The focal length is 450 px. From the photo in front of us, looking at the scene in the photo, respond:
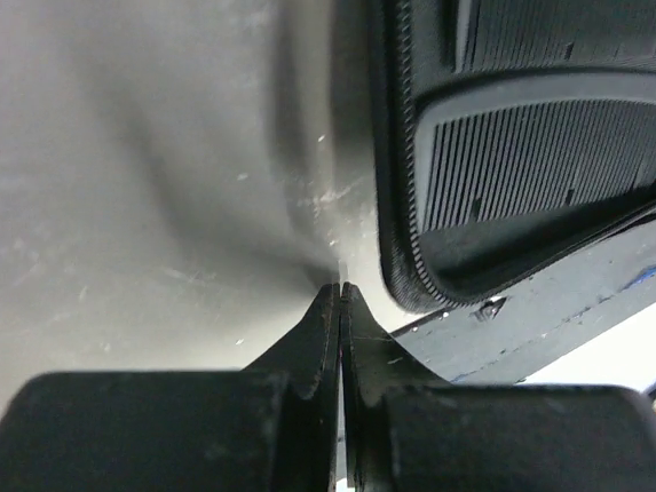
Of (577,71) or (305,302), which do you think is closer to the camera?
(577,71)

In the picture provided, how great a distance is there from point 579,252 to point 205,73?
0.204m

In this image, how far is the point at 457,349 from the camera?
0.731ft

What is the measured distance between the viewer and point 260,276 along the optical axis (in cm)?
13.2

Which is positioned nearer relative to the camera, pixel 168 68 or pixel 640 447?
pixel 640 447

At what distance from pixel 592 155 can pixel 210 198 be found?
101 millimetres

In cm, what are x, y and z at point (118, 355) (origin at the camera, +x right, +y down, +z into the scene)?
(-5.9, 3.1, 12.7)

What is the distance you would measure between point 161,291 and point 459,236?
0.079 m

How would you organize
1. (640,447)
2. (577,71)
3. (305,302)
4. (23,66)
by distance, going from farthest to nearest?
(305,302)
(577,71)
(23,66)
(640,447)

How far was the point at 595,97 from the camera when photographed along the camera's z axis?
4.32 inches

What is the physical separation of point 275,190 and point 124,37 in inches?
1.91

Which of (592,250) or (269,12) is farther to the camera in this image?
(592,250)

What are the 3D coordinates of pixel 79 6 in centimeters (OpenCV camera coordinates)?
(-4.1, -3.9, 7.3)

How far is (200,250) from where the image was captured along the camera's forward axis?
11.6 centimetres

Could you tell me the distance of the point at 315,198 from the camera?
123 mm

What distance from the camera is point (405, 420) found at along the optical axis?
1.26 inches

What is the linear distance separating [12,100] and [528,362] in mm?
281

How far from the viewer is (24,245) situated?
0.095 metres

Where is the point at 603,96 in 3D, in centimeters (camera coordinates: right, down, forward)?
(7.1, -3.8, 11.1)

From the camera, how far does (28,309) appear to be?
105mm

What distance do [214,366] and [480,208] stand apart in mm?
99

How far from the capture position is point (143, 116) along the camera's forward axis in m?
0.089

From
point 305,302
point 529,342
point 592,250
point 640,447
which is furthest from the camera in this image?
point 529,342
